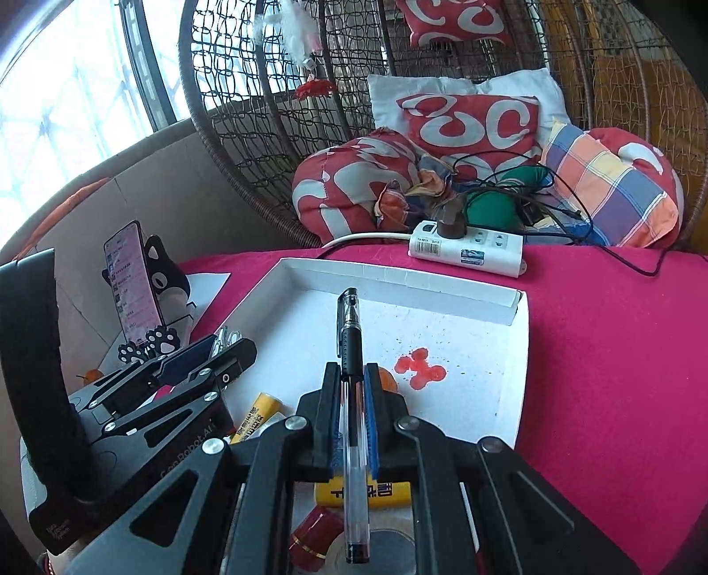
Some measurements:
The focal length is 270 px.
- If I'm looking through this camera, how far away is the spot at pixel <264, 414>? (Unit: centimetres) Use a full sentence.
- Seen from the camera, the spot at pixel <264, 414> lies at a depth of 19.5 cm.
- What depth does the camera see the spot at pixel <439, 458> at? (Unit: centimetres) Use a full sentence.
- The distance between the lens and the spot at pixel <439, 458> is 6.3 cm.
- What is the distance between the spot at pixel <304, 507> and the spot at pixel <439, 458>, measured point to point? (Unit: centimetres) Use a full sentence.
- The distance of the spot at pixel <304, 507> from the spot at pixel <439, 458> is about 14.4 cm.
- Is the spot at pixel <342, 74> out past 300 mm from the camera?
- yes
